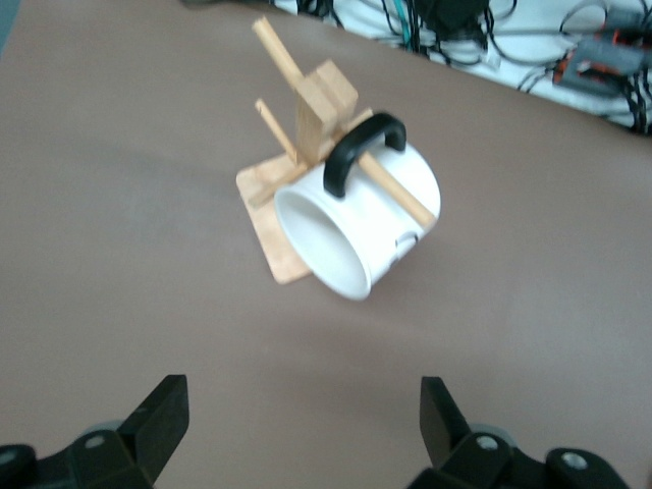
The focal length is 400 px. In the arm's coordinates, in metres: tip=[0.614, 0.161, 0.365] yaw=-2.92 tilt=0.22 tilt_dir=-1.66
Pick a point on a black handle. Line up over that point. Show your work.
Black handle: at (381, 122)
Where the gripper would land: (304, 329)
Error right in the picture: about 0.045 m
Error up in the picture: about 0.142 m
Picture right, in the arm's axes = (cos(yaw), sin(yaw)) = (cos(-2.92), sin(-2.92)) = (-0.976, -0.220)
Picture up, in the arm's axes = (-sin(yaw), cos(yaw)) = (0.220, -0.976)
Move = error right * picture right + error up * picture up = 0.045 * (-0.976, -0.220) + 0.142 * (0.220, -0.976) = (-0.013, -0.148) m
Target = tip + move = (0.614, 0.161) + (-0.013, -0.148) = (0.601, 0.013) m
Distance to move = sqrt((-0.013)^2 + (-0.148)^2) = 0.149 m
Already lined up (within 0.02 m)? 0.149 >= 0.02, so no
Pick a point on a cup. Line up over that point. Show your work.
Cup: at (349, 238)
Where the gripper would land: (304, 329)
Error right in the picture: about 0.029 m
Error up in the picture: about 0.077 m
Picture right, in the arm's axes = (cos(yaw), sin(yaw)) = (cos(-2.92), sin(-2.92)) = (-0.976, -0.220)
Picture up, in the arm's axes = (-sin(yaw), cos(yaw)) = (0.220, -0.976)
Move = error right * picture right + error up * picture up = 0.029 * (-0.976, -0.220) + 0.077 * (0.220, -0.976) = (-0.011, -0.082) m
Target = tip + move = (0.614, 0.161) + (-0.011, -0.082) = (0.603, 0.079) m
Distance to move = sqrt((-0.011)^2 + (-0.082)^2) = 0.083 m
Already lined up (within 0.02 m)? 0.083 >= 0.02, so no
